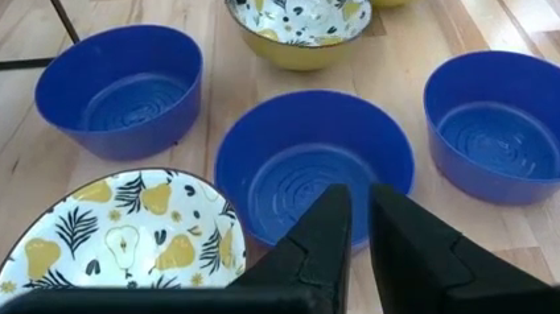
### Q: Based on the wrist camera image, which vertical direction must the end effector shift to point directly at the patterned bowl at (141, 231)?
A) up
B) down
B

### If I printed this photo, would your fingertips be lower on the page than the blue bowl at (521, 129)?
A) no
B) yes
B

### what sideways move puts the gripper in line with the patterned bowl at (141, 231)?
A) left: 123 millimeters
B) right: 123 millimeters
A

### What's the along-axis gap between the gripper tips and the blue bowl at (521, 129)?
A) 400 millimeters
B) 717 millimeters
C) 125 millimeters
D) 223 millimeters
D

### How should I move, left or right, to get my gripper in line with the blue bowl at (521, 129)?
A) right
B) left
A

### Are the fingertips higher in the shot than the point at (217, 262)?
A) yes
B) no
A

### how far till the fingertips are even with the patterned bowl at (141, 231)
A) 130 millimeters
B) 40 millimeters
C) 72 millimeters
A

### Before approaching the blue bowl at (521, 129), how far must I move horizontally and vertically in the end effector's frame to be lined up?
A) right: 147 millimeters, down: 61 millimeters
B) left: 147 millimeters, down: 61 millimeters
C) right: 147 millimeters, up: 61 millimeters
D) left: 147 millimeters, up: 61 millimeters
A

